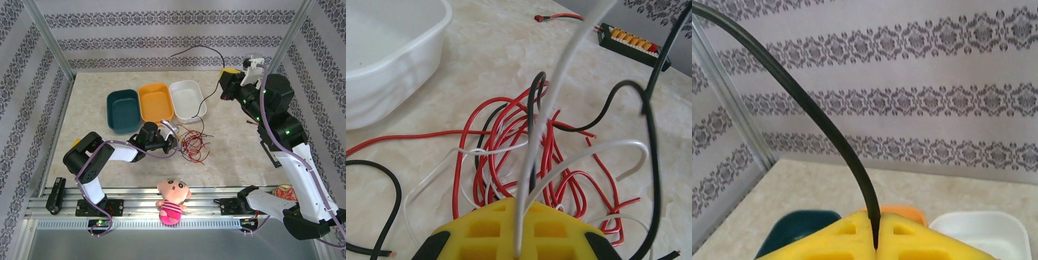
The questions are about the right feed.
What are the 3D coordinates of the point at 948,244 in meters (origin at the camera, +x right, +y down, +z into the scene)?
(0.018, 0.025, 0.074)

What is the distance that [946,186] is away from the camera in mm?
747

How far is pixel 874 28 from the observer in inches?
24.40

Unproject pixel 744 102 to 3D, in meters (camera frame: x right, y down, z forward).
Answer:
(-0.343, -0.078, 0.944)

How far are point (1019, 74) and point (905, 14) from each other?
222 mm

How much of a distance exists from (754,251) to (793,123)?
328 mm

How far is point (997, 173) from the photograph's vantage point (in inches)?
27.77

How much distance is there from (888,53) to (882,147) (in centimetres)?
25.7

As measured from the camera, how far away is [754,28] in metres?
0.753

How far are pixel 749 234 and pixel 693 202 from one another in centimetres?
18.2

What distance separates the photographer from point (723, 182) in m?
0.946

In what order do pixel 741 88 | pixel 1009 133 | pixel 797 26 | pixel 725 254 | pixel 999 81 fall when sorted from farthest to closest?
pixel 741 88
pixel 725 254
pixel 797 26
pixel 1009 133
pixel 999 81

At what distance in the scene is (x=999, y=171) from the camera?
2.297ft

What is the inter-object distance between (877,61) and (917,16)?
5.24 inches

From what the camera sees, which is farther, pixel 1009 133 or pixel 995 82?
pixel 1009 133

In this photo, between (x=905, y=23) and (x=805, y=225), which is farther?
(x=805, y=225)

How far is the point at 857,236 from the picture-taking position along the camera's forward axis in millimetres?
78

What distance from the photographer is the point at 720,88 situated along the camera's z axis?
903 mm

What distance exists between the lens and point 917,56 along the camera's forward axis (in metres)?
0.619

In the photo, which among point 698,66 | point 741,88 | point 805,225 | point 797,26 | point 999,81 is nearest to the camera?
point 999,81

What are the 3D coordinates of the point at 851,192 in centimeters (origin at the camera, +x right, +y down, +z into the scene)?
(-3.2, 15.2, 82.7)

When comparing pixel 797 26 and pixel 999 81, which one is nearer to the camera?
pixel 999 81

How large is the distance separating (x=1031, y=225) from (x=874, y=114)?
1.256 feet
